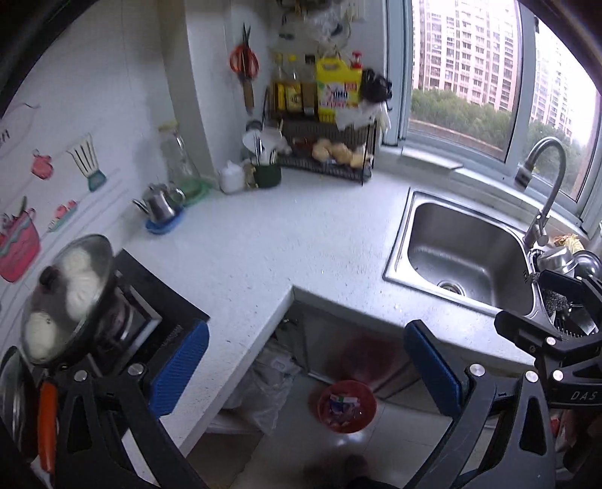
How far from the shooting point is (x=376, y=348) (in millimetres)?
497

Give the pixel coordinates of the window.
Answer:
[467, 52]

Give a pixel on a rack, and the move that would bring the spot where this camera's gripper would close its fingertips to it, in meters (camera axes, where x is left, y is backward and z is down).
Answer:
(323,150), offset (-0.058, -0.544, -0.356)

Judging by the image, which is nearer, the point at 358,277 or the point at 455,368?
the point at 455,368

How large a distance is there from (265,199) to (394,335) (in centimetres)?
49.8

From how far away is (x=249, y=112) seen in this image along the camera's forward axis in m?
0.661

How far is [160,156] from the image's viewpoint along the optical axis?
59.2 cm

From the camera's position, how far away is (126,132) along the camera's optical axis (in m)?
0.452

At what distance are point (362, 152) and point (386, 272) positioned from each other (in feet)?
1.437

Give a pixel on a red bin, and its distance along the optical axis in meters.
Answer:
[346,406], 0.782 meters

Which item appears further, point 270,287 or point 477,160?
point 477,160

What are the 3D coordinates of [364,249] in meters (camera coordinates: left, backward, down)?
(-0.131, -0.500, -0.008)

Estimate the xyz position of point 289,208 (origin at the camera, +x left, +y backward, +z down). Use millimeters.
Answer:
(42, -620, -120)

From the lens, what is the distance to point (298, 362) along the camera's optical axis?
0.864m

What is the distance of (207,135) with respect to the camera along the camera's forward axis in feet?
1.943

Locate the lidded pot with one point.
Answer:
[67,293]

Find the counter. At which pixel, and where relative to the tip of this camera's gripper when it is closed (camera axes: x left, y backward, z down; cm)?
[285, 233], offset (4.5, -41.9, -8.1)

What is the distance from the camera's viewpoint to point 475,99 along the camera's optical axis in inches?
19.60

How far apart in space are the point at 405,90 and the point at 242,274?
2.488 feet

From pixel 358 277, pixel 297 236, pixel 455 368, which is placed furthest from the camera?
pixel 297 236

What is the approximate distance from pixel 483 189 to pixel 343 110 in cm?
54.1

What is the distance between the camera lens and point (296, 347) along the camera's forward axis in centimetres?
75.9
